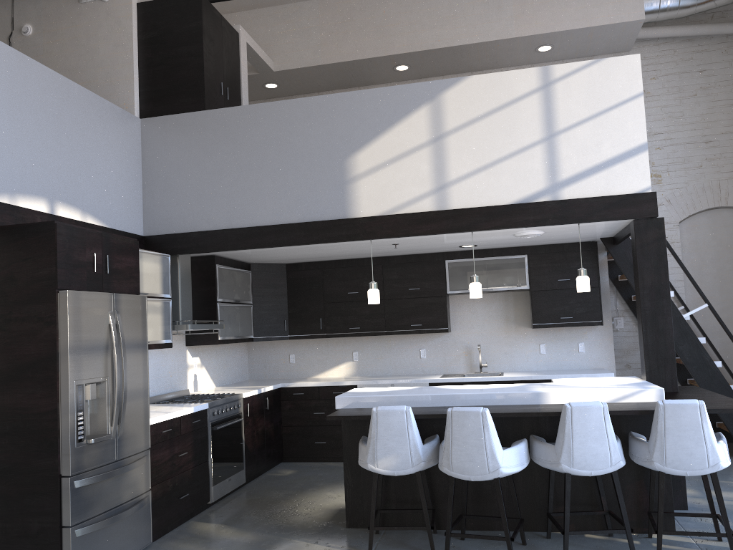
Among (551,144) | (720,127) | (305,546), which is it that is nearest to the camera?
(305,546)

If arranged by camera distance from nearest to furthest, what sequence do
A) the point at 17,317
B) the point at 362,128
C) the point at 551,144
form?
the point at 17,317 → the point at 551,144 → the point at 362,128

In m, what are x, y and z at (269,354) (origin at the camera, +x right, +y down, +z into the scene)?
(-1.21, 0.87, 7.94)

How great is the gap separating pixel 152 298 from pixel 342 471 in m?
2.70

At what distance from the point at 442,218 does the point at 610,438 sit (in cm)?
218

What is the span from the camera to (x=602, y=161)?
498 centimetres

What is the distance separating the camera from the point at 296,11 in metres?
7.66

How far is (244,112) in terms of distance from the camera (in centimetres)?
567

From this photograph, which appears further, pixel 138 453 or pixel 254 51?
pixel 254 51

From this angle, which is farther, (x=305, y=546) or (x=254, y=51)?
(x=254, y=51)

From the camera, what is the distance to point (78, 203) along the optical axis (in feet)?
16.2

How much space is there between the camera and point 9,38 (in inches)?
244

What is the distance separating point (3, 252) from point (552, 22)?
593 cm

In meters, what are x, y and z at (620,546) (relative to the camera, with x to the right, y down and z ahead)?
(1.61, 1.66, 4.03)

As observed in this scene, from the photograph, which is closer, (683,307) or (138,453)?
(138,453)

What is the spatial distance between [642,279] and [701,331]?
2913 mm

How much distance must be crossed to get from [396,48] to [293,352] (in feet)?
12.6

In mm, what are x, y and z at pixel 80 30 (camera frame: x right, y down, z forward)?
(-2728, -2425, 6055)

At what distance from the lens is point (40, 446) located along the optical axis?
373 cm

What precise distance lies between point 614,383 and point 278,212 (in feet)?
10.0

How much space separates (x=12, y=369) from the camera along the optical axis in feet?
12.5

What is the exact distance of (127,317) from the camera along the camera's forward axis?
432 centimetres

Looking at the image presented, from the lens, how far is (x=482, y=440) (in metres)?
3.82
